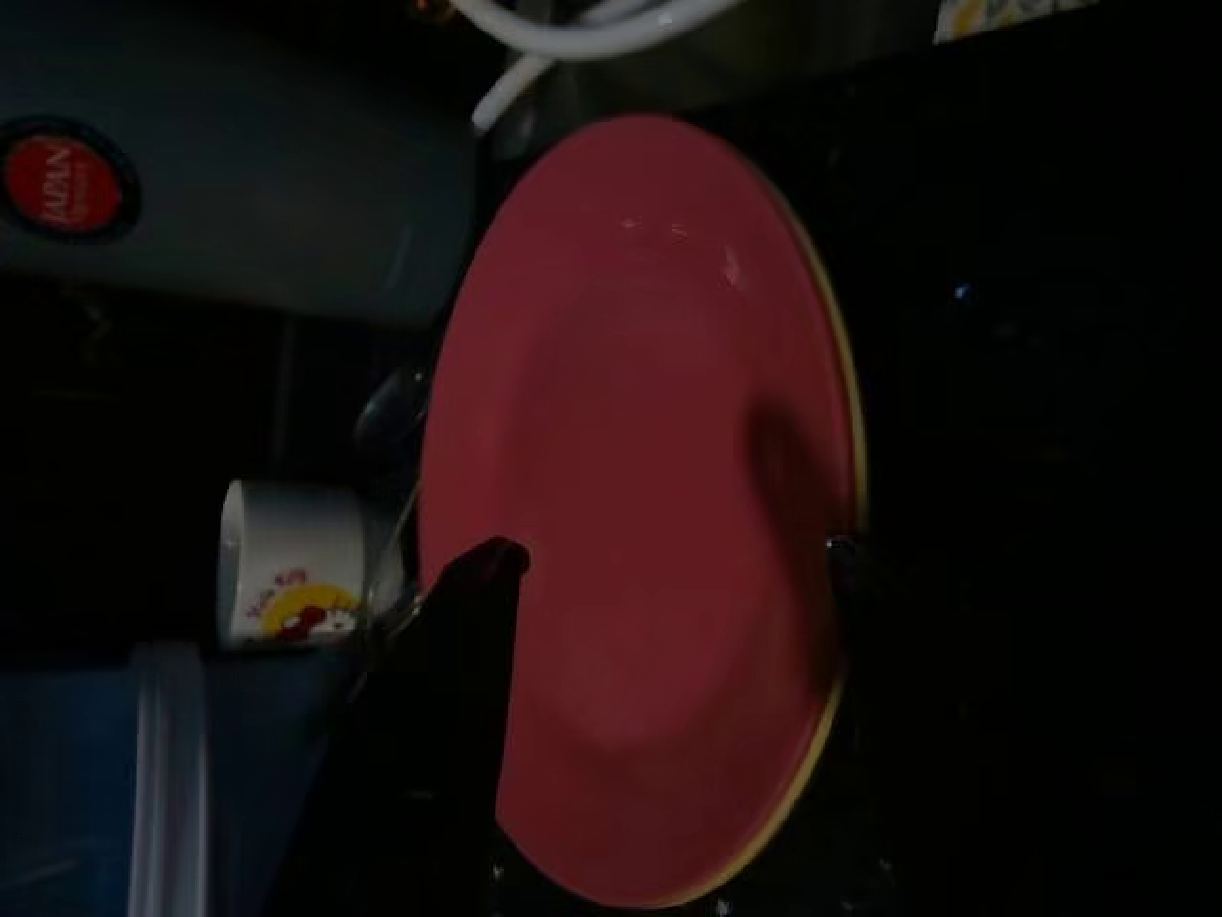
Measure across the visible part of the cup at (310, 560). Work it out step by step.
Physical size ≈ 7.5 cm
Opposite edges: (306, 642), (314, 488)
Size in pixels = √((314 − 306)² + (642 − 488)²) = 154 px
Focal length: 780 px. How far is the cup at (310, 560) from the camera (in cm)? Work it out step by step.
Distance from the camera = focal length × physical size / size in pixels = 780 × 7.5 / 154 = 38.0 cm
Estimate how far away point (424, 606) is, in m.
0.09
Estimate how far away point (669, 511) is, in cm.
19.4
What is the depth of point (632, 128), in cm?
17.9
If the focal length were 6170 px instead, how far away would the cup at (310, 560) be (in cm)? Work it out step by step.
Distance from the camera = focal length × physical size / size in pixels = 6170 × 7.5 / 154 = 300.5 cm
